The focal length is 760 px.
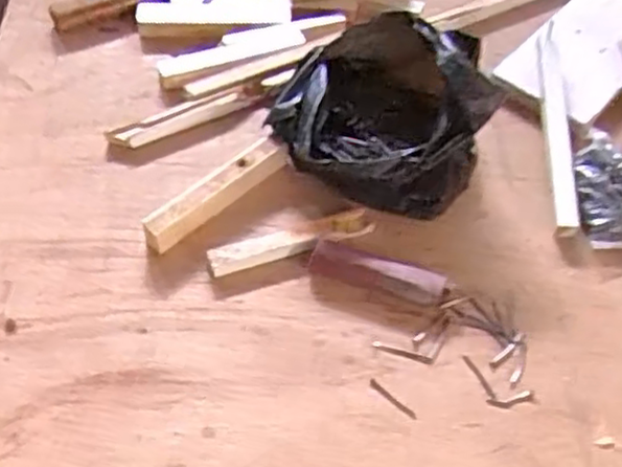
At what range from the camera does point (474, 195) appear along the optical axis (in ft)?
2.082

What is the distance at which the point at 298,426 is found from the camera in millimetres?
519

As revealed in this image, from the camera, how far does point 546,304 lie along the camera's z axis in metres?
0.570

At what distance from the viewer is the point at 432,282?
567 mm

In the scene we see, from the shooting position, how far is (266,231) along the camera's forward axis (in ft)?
1.983

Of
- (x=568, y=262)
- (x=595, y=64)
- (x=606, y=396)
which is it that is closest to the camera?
(x=606, y=396)

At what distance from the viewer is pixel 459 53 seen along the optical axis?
57.3cm

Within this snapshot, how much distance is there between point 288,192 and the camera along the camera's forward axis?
2.039 ft

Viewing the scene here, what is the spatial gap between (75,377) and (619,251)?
421 millimetres

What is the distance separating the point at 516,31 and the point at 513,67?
0.072m

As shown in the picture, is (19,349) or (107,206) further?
(107,206)

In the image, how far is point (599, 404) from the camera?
0.531 meters

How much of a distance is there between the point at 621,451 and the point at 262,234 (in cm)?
30.2

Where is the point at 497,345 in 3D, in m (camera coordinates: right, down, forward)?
(0.137, 0.082, 0.555)

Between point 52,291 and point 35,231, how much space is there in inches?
2.29

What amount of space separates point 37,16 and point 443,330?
0.484 m

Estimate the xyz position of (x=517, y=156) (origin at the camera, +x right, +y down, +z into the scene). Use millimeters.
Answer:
(176, -65, 644)

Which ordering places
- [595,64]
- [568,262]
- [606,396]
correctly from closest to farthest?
[606,396]
[568,262]
[595,64]

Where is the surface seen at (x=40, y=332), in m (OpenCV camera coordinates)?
(-0.196, 0.071, 0.554)

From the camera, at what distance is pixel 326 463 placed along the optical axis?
19.90 inches

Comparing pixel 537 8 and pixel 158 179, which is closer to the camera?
pixel 158 179

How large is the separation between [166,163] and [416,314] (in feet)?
0.800
